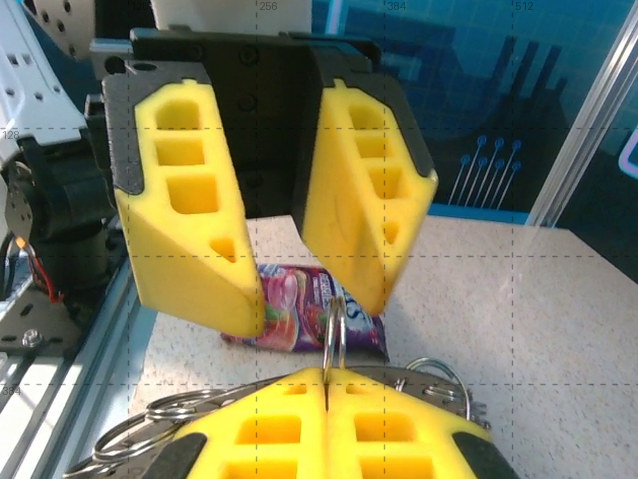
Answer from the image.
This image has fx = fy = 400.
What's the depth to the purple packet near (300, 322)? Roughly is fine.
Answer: 15 in
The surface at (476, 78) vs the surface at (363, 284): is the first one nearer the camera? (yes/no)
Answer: no
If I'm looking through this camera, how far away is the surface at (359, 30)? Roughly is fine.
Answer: 24 in
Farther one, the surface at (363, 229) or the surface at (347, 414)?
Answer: the surface at (363, 229)
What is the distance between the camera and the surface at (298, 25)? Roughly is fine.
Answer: 5 in
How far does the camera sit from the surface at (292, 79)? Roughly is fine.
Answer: 5 in
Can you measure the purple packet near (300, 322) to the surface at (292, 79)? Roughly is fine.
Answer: 11 in
